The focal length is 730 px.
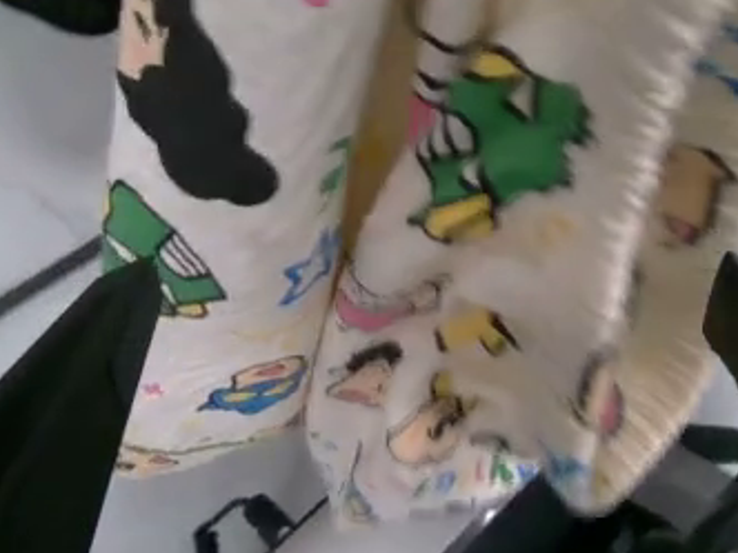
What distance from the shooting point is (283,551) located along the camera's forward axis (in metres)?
0.529

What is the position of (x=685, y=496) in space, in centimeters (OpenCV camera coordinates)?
(25.9, 18.0, 58.0)

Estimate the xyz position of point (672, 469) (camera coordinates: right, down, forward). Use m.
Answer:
(0.258, 0.165, 0.606)

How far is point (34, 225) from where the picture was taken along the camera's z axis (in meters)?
0.937

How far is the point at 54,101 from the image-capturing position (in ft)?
3.393

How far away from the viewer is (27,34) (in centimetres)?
107.9

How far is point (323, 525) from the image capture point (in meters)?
0.538

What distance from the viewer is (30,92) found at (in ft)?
3.400

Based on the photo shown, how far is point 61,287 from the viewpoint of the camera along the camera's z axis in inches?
35.21

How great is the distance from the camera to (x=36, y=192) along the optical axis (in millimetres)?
961

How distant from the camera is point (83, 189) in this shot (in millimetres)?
973
